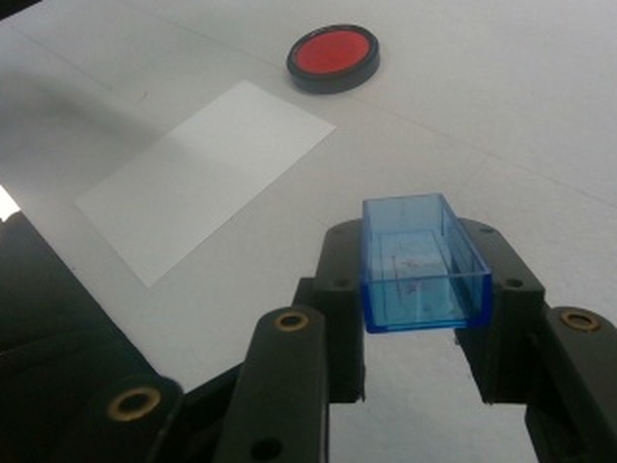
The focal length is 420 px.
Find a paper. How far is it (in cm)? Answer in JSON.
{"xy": [174, 193], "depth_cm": 26.5}
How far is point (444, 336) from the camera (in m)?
0.185
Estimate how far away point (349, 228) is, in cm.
11.2
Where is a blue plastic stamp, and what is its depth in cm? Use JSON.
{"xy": [427, 274], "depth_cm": 7.9}
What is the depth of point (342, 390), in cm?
7.9
